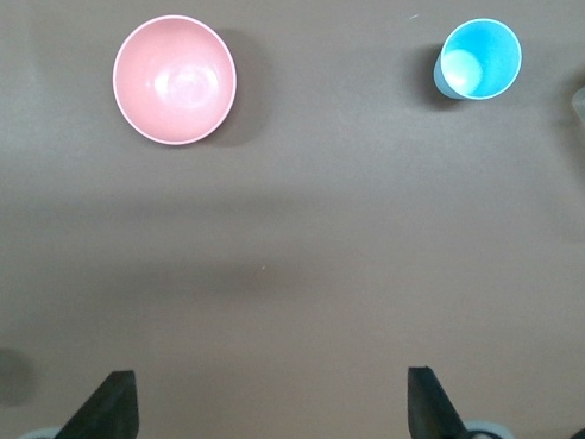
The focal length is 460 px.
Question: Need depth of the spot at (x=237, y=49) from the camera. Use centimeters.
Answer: 52.8 centimeters

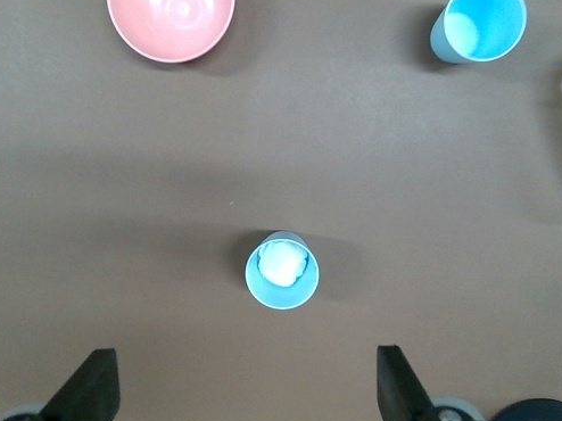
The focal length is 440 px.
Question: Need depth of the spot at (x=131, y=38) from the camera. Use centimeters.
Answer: 46.9 centimeters

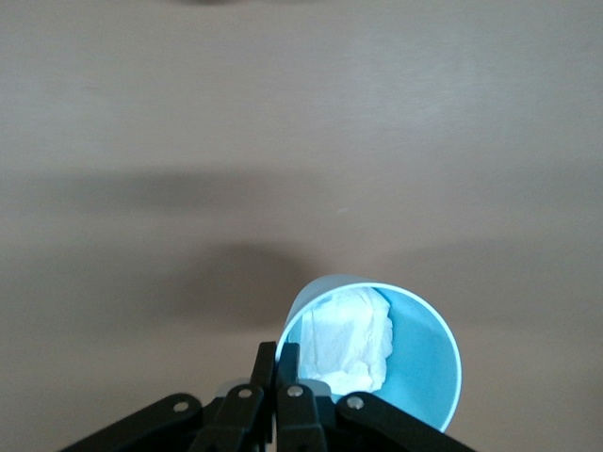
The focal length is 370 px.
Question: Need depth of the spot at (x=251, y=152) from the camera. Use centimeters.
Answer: 27.2 centimeters

